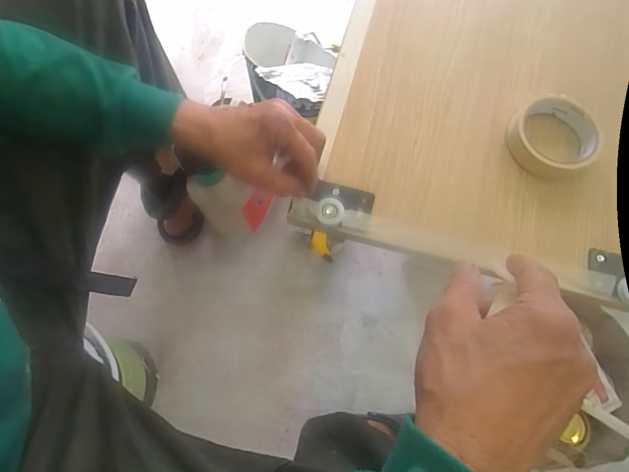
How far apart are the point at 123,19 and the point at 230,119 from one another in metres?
0.188

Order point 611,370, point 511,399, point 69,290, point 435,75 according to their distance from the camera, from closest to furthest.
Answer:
point 511,399 < point 69,290 < point 435,75 < point 611,370

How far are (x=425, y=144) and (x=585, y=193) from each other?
0.591ft

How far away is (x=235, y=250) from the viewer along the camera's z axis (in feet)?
2.498

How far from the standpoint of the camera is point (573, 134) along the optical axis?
0.445m

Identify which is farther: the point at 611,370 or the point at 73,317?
the point at 611,370

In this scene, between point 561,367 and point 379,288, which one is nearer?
point 561,367

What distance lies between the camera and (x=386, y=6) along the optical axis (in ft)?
1.671

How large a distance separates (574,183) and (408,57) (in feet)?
0.802

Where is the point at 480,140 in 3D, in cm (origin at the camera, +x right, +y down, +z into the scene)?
(19.1, -10.9, 44.2)

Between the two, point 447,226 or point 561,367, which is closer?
point 561,367

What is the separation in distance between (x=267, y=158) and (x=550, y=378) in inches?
10.60

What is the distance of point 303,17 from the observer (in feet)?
3.337

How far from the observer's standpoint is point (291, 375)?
0.697 metres

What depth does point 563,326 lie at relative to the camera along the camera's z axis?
0.183m

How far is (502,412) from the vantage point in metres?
0.171

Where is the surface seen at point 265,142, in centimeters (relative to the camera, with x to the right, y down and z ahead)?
(-4.4, -8.3, 34.3)

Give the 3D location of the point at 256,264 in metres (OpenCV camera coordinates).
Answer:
(-0.112, 0.055, 0.752)

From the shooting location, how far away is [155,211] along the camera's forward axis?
2.178ft

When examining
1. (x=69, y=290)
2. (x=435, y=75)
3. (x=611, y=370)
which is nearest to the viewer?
(x=69, y=290)

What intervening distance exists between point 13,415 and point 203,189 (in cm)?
36.1

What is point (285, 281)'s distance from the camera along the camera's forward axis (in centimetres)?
74.1

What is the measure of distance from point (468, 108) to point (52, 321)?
1.677 feet
